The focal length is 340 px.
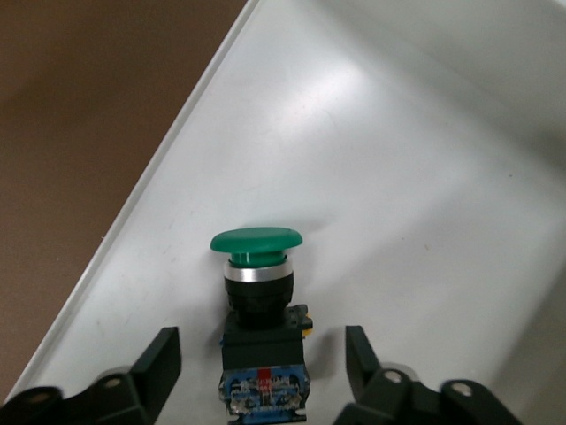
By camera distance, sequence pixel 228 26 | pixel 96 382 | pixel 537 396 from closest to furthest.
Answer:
pixel 96 382 < pixel 537 396 < pixel 228 26

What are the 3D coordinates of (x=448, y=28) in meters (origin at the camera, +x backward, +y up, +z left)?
(-0.147, 0.080, -0.071)

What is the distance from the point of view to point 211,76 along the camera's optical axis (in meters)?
0.160

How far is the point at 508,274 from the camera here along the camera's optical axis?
0.566 feet

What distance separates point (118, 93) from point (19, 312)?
0.533ft

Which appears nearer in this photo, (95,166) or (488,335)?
(488,335)

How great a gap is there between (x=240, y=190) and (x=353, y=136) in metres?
0.060

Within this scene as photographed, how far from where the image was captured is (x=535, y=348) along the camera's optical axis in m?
0.169

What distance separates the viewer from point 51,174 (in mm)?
233

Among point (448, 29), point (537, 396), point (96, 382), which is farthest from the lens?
point (537, 396)

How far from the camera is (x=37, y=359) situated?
0.160 meters

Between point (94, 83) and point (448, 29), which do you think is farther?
point (94, 83)

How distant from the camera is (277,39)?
0.161m

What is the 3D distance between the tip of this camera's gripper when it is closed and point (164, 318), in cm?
4.8

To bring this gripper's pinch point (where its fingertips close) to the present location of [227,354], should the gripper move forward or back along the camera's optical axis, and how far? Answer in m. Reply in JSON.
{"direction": "back", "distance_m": 0.027}

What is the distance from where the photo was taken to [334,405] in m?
0.171

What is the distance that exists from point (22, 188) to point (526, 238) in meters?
0.310

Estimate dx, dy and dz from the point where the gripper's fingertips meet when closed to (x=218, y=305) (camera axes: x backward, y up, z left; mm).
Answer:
(-2, 15, 21)

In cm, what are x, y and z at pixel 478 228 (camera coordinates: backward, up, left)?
(-17.0, -0.7, -9.6)

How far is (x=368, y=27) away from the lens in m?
0.163

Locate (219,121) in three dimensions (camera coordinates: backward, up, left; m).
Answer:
(-0.161, 0.043, 0.031)

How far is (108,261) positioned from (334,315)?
111mm

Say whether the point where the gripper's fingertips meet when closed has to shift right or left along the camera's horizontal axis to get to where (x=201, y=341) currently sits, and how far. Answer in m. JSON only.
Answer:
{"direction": "left", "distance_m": 0.030}

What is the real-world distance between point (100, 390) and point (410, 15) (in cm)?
18.9

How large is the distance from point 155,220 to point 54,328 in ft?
0.223

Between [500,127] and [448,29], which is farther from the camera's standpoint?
[500,127]

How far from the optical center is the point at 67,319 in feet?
0.524
